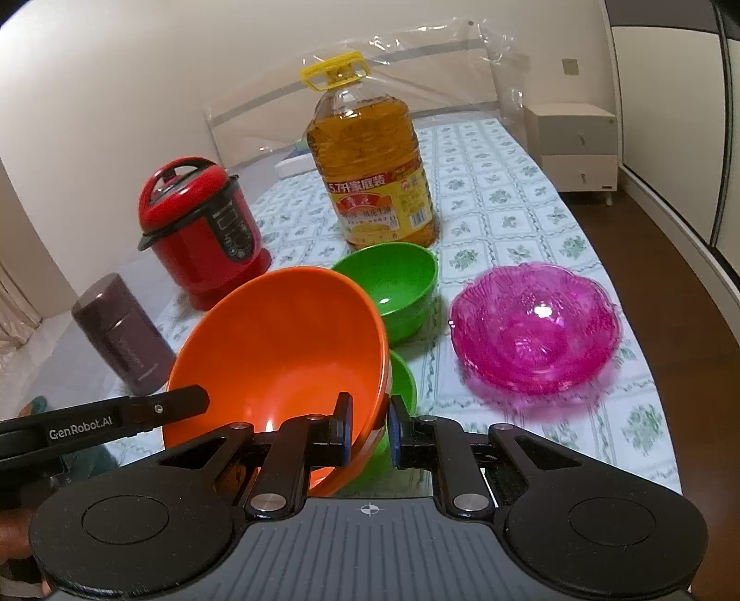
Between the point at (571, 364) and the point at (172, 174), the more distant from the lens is the point at (172, 174).
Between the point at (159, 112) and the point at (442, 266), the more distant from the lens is the point at (159, 112).
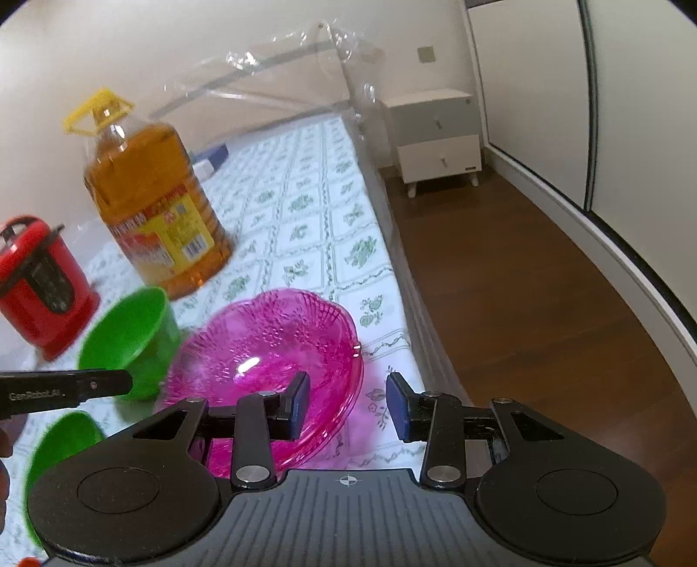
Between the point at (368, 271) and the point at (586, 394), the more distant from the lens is the point at (586, 394).
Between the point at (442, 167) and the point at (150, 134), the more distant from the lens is the point at (442, 167).
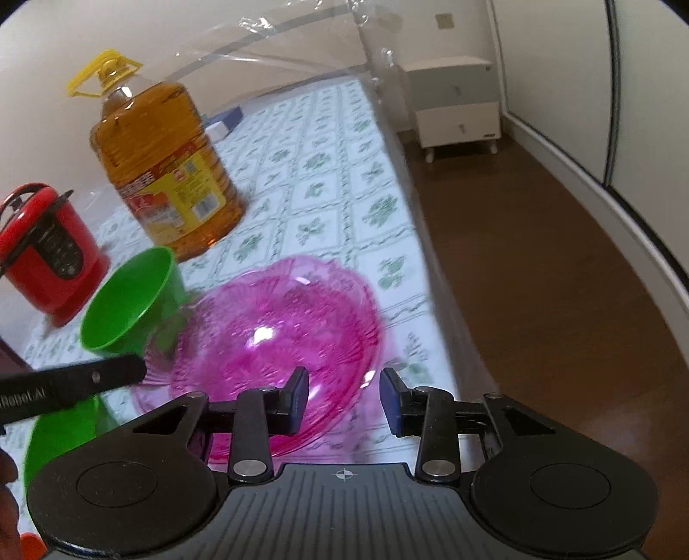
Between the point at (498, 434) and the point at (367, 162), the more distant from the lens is the point at (367, 162).
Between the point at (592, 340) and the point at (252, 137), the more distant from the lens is the point at (252, 137).
